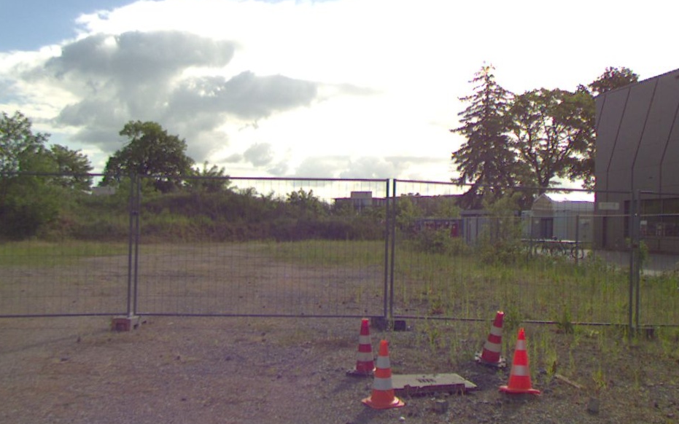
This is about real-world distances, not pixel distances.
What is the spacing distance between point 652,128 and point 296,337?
3996cm

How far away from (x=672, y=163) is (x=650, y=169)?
203 cm

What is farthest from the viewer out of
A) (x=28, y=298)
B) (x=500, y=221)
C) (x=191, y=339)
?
(x=500, y=221)

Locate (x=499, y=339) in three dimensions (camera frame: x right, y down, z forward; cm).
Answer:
(183, 141, 836)

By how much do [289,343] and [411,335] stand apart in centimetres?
152

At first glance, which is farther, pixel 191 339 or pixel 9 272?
pixel 9 272

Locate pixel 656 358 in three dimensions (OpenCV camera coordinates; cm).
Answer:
(350, 156, 814)

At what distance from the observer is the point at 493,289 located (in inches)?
638

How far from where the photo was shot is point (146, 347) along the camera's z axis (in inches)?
310

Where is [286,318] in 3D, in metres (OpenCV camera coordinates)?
(-0.79, 1.49, 10.52)

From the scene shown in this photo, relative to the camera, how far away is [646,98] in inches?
1709

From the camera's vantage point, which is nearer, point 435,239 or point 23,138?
point 435,239

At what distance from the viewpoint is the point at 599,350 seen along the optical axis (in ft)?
26.9

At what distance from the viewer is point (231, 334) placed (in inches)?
351

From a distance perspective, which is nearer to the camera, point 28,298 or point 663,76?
point 28,298

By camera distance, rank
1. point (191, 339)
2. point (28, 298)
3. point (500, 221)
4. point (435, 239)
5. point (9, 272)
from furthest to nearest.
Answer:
1. point (435, 239)
2. point (500, 221)
3. point (9, 272)
4. point (28, 298)
5. point (191, 339)

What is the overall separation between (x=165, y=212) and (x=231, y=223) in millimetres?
9978

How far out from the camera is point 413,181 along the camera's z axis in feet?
32.9

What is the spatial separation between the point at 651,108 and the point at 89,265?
3425 centimetres

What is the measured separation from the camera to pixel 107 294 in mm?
13374

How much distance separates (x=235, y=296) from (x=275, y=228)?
168ft

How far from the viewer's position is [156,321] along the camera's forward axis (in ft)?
32.8

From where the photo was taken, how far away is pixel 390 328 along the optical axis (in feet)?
30.7
